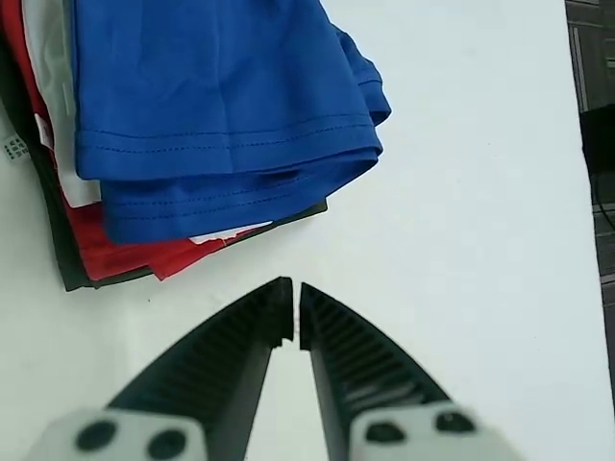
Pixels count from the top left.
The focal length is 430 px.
- pixel column 542, row 22 z distance from camera: 0.354 metres
- Distance (pixel column 342, row 344, pixel column 556, row 318): 0.304 metres
- camera-to-pixel column 342, row 344 distance: 0.106 metres
- more distant: pixel column 556, row 318 or pixel column 66, row 225: pixel column 556, row 318
- pixel column 404, row 318 z-depth: 0.299 metres
- Euclidean pixel column 404, row 318–pixel column 542, row 22: 0.268 metres
- depth excess of pixel column 426, row 271 over pixel column 139, row 260: 0.094 metres
